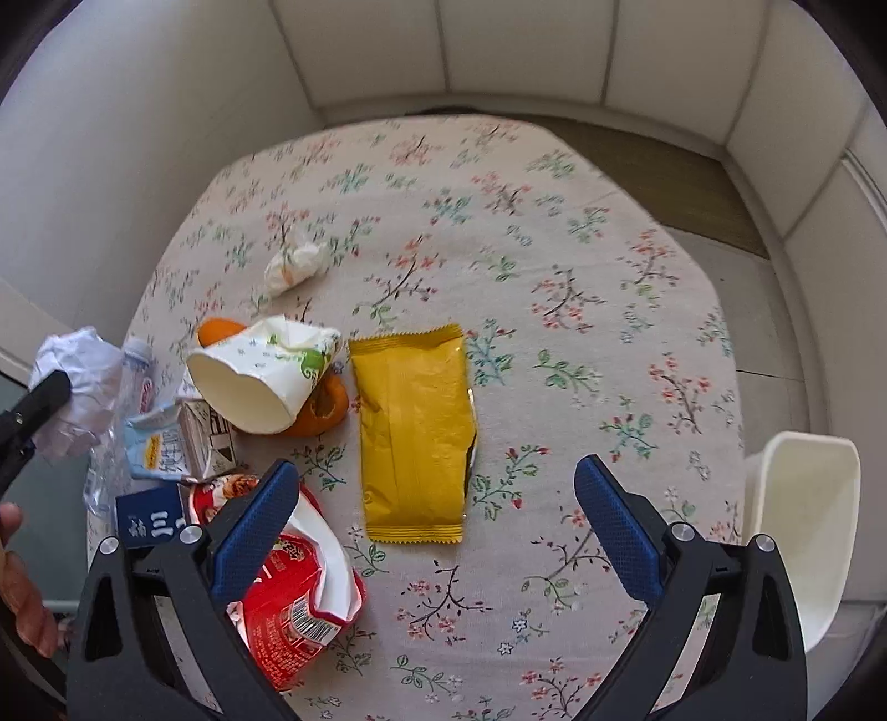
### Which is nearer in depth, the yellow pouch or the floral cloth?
yellow pouch

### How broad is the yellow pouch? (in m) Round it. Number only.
0.07

